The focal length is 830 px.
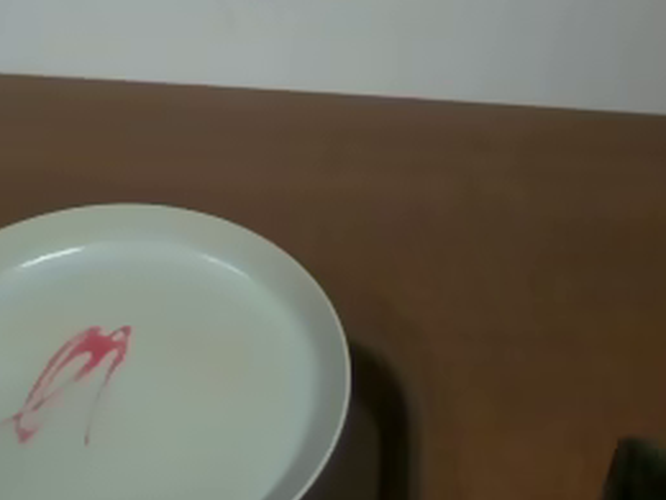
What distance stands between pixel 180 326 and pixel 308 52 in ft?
1.034

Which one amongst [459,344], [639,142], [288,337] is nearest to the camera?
[288,337]

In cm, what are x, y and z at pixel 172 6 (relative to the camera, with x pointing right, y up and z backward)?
(-11.8, 17.9, -59.1)

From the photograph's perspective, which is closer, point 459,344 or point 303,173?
point 459,344

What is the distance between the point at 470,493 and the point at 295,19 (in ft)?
1.250

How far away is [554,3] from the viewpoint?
587 millimetres

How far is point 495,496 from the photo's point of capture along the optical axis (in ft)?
1.064

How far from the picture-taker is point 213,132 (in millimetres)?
557

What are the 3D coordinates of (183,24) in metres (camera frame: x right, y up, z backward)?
(-0.111, 0.167, -0.598)

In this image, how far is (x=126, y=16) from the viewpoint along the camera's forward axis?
1.953 feet

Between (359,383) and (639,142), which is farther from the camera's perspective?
(639,142)

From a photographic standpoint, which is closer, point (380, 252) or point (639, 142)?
point (380, 252)

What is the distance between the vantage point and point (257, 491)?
30.2 centimetres

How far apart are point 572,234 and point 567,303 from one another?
2.58 inches

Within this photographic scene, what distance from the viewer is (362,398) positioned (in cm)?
35.4

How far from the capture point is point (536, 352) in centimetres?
39.4

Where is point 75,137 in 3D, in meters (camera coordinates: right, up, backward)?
(-0.172, 0.075, -0.535)

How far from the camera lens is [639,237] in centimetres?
48.3

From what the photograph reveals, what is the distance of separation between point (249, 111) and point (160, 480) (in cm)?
34.0

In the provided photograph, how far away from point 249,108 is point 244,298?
0.819ft

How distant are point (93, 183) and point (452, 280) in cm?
21.6

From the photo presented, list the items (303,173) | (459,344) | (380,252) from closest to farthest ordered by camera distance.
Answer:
(459,344) < (380,252) < (303,173)

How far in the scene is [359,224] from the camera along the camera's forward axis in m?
0.473
